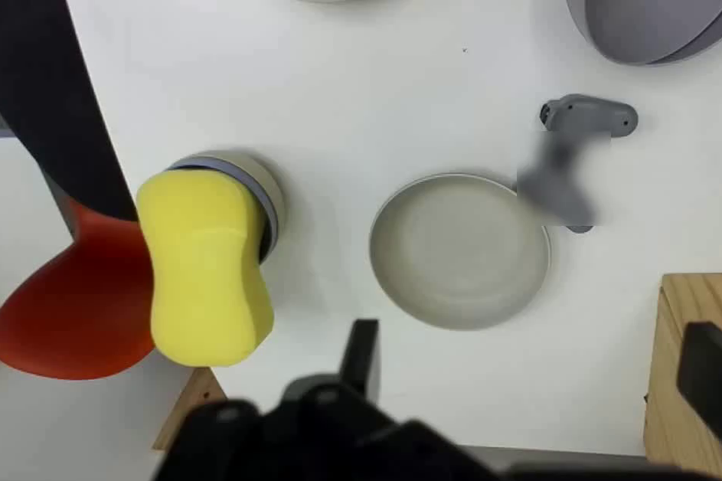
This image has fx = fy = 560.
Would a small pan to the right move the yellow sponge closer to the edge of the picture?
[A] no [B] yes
[B] yes
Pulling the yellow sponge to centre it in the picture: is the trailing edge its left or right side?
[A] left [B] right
[A] left
